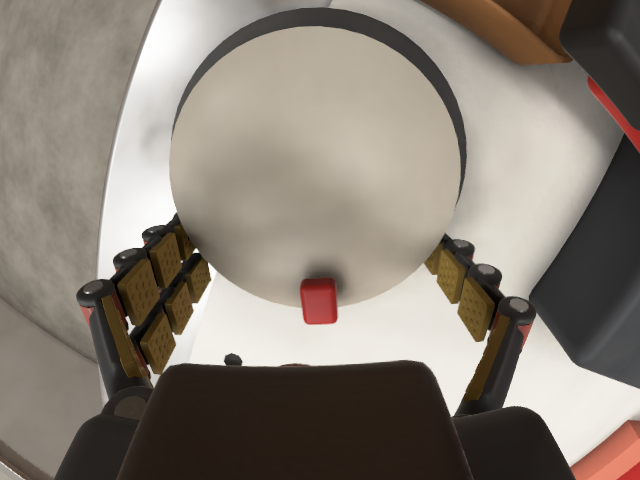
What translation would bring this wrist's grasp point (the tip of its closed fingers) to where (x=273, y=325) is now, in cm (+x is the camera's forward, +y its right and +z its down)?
(5.0, -2.8, 5.6)

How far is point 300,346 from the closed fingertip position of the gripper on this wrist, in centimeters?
9.4

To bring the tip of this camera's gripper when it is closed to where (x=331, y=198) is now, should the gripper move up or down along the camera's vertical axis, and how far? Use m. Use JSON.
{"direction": "up", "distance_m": 0.020}

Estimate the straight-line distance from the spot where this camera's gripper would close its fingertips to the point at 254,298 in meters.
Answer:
0.066

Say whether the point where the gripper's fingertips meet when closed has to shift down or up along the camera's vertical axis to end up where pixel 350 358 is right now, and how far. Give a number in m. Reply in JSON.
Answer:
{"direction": "down", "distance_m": 0.086}

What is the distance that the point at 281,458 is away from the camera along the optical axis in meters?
0.022

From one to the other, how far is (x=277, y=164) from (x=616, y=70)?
13.0 cm

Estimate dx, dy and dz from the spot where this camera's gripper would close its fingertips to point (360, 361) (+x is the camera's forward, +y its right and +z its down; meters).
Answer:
(0.063, 0.036, 0.089)

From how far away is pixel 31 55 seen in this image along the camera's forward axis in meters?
0.882

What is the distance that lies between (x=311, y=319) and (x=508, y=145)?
146 millimetres

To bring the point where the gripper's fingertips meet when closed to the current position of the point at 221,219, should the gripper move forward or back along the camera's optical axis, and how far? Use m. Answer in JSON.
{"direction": "back", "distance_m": 0.034}

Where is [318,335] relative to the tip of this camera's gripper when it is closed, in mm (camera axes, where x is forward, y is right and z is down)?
(52, 4, 64)

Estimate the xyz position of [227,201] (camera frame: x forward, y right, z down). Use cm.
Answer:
(13.1, -3.9, -1.6)

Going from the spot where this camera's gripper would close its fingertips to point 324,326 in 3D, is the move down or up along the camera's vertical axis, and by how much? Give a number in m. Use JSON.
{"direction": "down", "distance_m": 0.056}

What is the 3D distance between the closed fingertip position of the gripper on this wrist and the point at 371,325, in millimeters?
83

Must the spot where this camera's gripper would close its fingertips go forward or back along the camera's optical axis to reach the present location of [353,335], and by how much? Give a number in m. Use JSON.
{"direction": "forward", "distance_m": 0.051}

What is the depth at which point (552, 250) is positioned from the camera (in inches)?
7.33

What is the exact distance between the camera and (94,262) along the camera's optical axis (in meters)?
1.330

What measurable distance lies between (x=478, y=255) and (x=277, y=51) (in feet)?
0.545

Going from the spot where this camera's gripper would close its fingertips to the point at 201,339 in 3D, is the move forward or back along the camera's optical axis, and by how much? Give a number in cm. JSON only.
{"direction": "forward", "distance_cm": 6.0}
